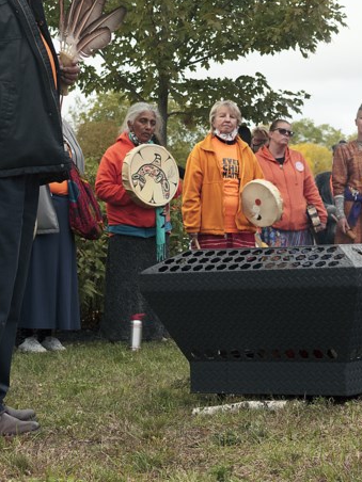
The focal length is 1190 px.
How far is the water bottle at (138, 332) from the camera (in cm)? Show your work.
Endpoints: (138, 313), (134, 351)
Physical size ≈ 31.8 cm
Apparent size = sqrt((138 - 134)^2 + (351 - 313)^2) = 38 px
Depth = focal length * physical size / apparent size = 1190 * 31.8 / 38 = 995.8 cm
